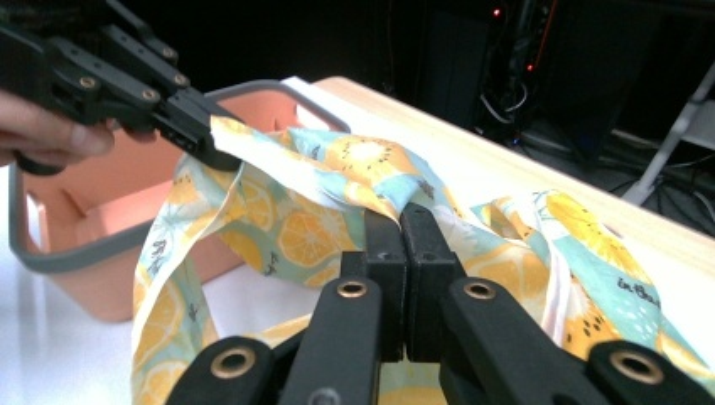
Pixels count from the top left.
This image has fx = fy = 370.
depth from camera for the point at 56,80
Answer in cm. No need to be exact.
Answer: 15 centimetres
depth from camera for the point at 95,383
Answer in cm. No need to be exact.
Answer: 26 centimetres
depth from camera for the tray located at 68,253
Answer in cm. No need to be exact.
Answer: 23 centimetres
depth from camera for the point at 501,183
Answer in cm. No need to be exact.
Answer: 44 centimetres
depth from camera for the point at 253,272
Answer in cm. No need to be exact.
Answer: 33 centimetres
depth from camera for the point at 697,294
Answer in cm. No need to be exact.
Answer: 31 centimetres
